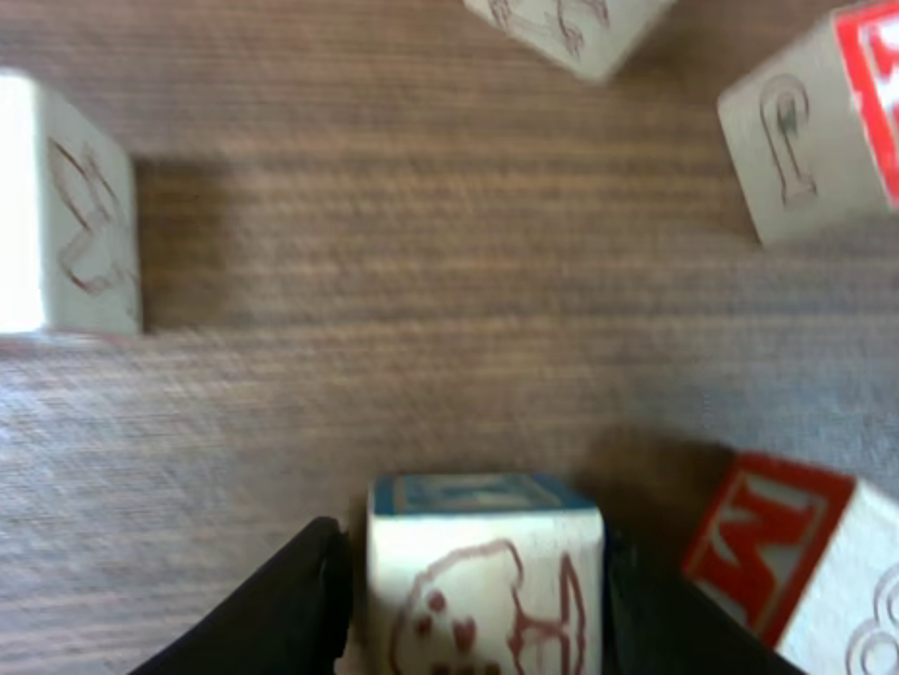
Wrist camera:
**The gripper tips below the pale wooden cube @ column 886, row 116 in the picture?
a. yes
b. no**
a. yes

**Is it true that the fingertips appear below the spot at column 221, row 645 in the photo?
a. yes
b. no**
b. no

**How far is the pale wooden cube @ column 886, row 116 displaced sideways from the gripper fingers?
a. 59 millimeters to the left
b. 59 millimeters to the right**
b. 59 millimeters to the right

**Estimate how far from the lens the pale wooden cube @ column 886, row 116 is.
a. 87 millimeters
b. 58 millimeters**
a. 87 millimeters

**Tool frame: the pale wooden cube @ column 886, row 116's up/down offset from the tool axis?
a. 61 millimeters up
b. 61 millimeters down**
a. 61 millimeters up

